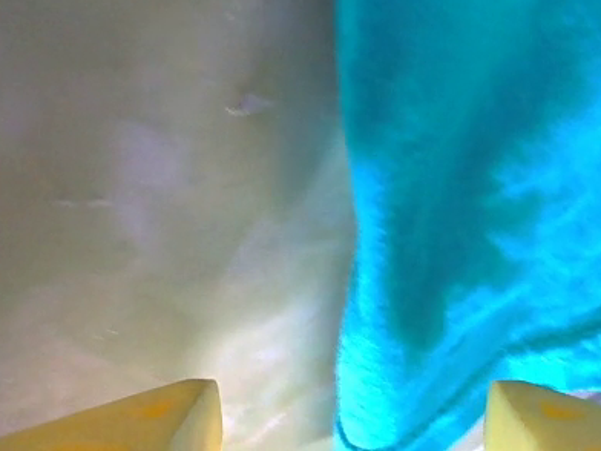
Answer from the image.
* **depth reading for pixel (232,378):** 108 mm.
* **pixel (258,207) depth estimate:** 90 mm.
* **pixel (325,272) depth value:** 103 mm.
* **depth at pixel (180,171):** 82 mm.
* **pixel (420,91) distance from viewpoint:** 81 mm.
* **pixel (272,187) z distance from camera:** 89 mm.
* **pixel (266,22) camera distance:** 75 mm.
